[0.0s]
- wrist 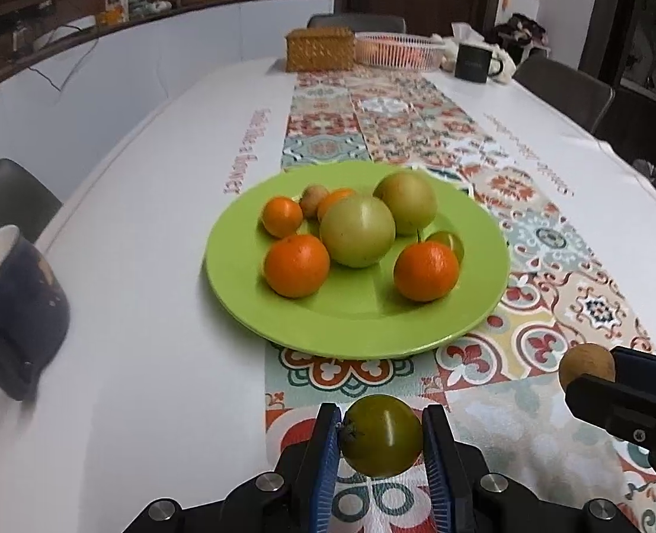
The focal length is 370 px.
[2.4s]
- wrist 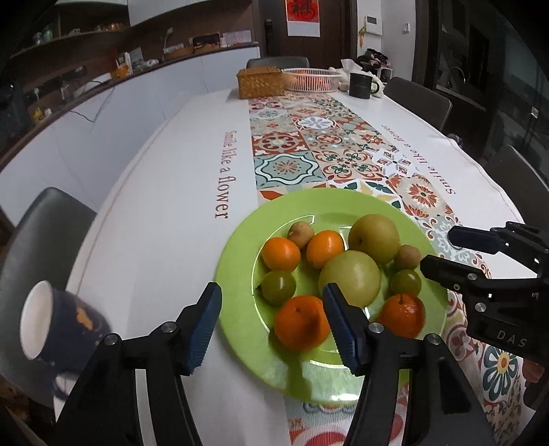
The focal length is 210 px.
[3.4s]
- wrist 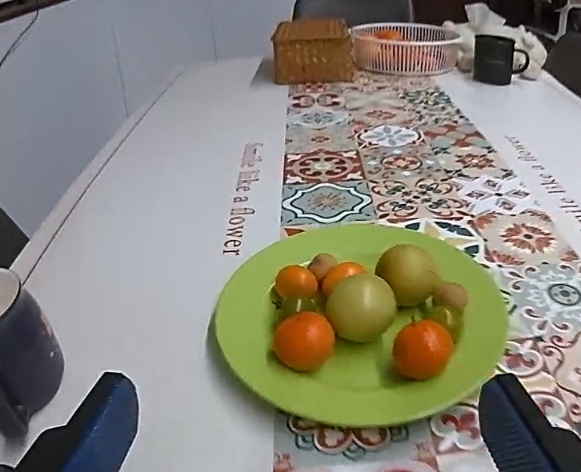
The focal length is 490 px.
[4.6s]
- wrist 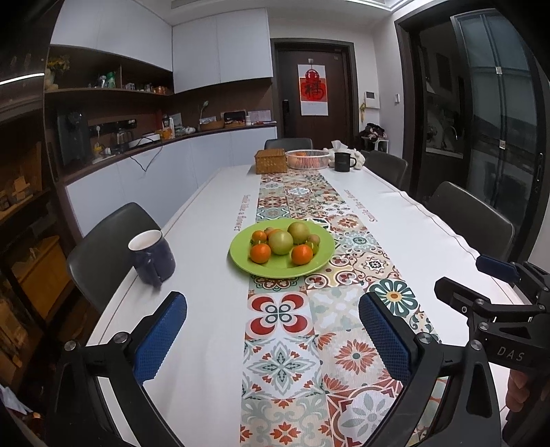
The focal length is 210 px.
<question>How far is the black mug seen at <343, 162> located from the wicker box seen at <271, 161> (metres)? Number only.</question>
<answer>0.372</answer>
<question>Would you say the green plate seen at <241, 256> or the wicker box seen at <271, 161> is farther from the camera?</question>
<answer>wicker box</answer>
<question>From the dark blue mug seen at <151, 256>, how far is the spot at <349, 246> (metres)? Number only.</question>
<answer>0.411</answer>
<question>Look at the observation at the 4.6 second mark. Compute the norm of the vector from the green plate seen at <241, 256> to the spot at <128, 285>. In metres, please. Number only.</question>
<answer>0.261</answer>
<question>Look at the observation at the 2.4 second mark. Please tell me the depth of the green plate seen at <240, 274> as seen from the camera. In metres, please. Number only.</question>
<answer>0.180</answer>
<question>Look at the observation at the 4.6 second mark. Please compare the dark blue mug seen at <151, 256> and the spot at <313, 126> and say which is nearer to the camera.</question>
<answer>dark blue mug seen at <151, 256></answer>
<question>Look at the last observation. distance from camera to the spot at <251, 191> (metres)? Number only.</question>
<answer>0.819</answer>
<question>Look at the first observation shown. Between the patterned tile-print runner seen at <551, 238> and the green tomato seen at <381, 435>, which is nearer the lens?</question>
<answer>green tomato</answer>
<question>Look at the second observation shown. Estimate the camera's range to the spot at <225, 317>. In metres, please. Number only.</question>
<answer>0.152</answer>
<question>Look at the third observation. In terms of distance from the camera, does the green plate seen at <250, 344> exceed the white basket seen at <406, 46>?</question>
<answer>No</answer>
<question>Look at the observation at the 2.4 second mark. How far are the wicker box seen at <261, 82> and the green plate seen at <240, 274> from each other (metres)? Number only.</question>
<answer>0.679</answer>
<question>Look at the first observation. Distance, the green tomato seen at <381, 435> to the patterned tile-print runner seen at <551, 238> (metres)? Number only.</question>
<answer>0.279</answer>
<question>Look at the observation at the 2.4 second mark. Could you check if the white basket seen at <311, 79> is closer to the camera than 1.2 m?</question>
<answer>Yes</answer>
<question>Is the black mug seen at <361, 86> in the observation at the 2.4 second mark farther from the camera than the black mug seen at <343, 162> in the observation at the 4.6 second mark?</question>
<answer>No</answer>
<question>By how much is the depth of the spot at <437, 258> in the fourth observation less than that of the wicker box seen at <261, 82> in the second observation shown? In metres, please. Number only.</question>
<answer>0.209</answer>
